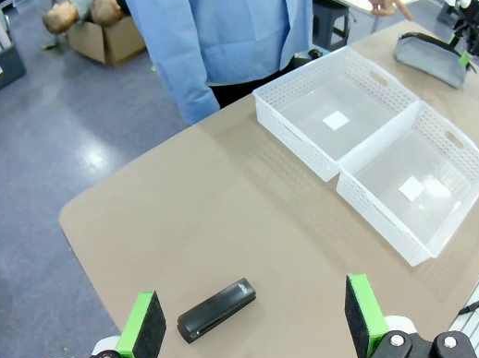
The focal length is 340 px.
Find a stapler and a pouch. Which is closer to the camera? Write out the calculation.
Stapler: pixel (216, 309), depth ≈ 43.4 cm
Pouch: pixel (430, 56), depth ≈ 73.5 cm
Depths: 43.4 < 73.5
Closer to the camera: stapler
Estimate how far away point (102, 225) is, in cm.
54.8
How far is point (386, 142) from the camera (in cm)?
60.1
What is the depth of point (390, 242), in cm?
51.6
